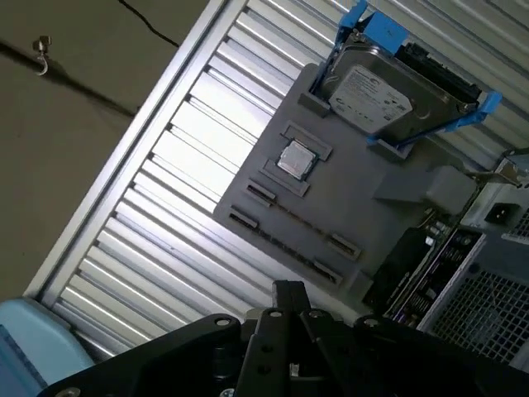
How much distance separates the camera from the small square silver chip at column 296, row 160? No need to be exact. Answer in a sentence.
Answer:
Relative to the camera, the small square silver chip at column 296, row 160 sits at a depth of 35cm.
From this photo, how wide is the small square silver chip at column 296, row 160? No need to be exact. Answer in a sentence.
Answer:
To fit around the small square silver chip at column 296, row 160, the fingers should spread 4cm.
